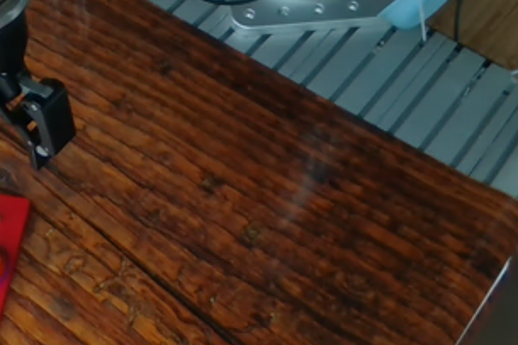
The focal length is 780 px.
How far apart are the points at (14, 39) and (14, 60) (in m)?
0.017
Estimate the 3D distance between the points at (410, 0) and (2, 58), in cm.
52.8
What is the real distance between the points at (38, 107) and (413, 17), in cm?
52.8
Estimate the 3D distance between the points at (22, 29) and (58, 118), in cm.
6.7
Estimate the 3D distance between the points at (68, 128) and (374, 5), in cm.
49.5
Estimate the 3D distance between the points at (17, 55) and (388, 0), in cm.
51.7
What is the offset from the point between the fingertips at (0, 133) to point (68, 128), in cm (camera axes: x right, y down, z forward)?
6.3, 0.3, -6.9
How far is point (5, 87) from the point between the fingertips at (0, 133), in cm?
10.1
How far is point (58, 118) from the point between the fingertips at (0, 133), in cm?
10.4
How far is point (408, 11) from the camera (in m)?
0.871
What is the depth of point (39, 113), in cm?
54.4
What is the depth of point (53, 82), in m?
0.544
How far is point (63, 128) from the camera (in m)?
0.584
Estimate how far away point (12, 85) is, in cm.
54.9
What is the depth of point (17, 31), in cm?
52.5
